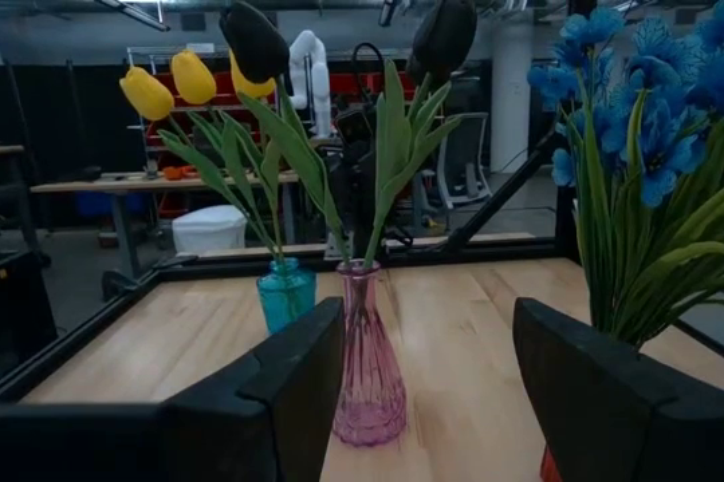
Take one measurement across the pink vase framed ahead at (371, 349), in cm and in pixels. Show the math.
True span ≈ 14.9 cm
Opposite edges: (368, 445), (374, 263)
Span in pixels = sqrt((374 - 368)^2 + (445 - 263)^2) = 182 px
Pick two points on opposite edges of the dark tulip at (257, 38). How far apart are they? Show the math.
True span ≈ 3.0 cm
Opposite edges: (232, 51), (276, 29)
Span in pixels = sqrt((276 - 232)^2 + (51 - 29)^2) = 49 px
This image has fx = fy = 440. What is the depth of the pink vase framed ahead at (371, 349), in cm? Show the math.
Depth = focal length * true span / span in pixels = 440 * 14.9 / 182 = 36.0 cm
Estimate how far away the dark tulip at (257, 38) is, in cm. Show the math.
Depth = focal length * true span / span in pixels = 440 * 3.0 / 49 = 26.9 cm
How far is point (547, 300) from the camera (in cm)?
62.0
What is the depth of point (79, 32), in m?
4.00
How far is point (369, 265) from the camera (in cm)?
33.9
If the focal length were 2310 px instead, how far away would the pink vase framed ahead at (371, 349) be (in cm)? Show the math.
Depth = focal length * true span / span in pixels = 2310 * 14.9 / 182 = 189.1 cm
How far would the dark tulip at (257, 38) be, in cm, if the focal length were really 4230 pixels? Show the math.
Depth = focal length * true span / span in pixels = 4230 * 3.0 / 49 = 259.0 cm
